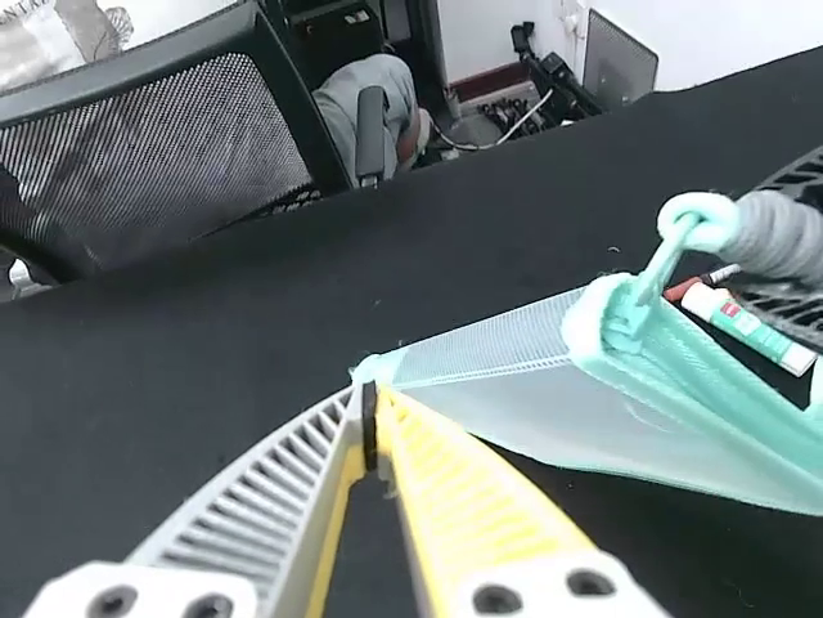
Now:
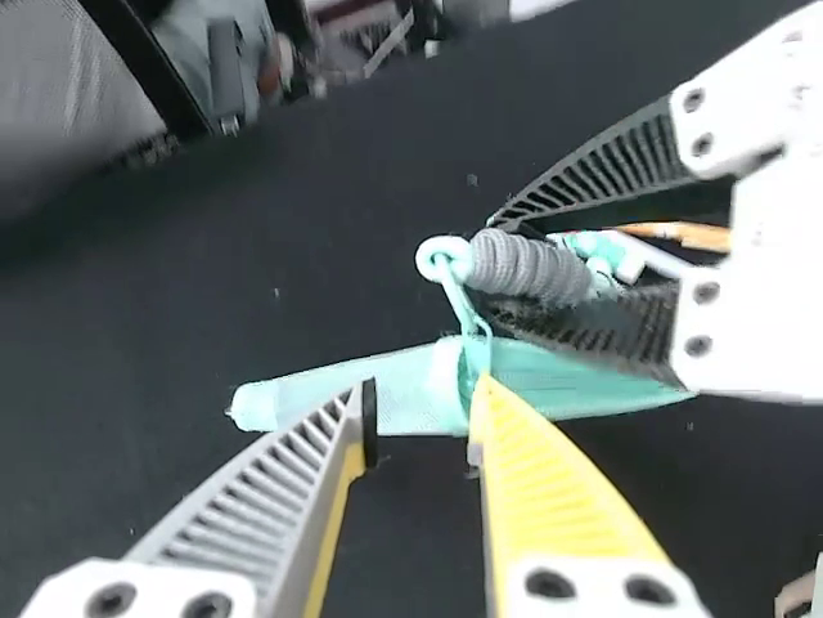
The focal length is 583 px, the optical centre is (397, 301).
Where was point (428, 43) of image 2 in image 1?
[565, 121]
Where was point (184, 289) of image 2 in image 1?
[311, 332]
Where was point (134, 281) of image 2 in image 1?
[266, 319]
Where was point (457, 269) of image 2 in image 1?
moved
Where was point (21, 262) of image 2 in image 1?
[171, 291]
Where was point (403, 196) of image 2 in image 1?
[535, 262]
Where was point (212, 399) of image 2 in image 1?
hidden
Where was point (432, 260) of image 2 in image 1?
moved
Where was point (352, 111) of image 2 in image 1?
[491, 176]
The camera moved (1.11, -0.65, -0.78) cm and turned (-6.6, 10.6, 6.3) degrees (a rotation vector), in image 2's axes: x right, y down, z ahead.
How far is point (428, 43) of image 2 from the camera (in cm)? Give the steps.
Match in image 1: (565, 121)
Lens distortion: small
Without the rotation = (565, 121) rotated by (6.6, -10.6, -6.3) degrees = (433, 40)
Disparity in x = 433 - 428 = 5 px, too small to triangulate
Depth: about 159.8 cm
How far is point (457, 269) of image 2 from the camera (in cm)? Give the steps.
Match in image 1: it moved, so can't triangulate
Depth: about 14.9 cm
